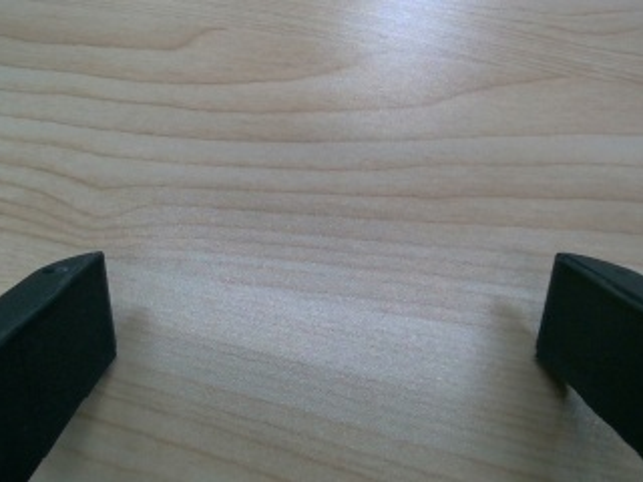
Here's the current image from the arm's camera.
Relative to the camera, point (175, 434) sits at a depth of 9 centimetres.
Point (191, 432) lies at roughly 9 centimetres from the camera.
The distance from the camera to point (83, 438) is 8 centimetres.
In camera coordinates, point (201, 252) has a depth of 11 centimetres.
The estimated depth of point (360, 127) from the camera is 13 centimetres.
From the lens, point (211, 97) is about 13 centimetres away.
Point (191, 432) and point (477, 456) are 6 centimetres apart.
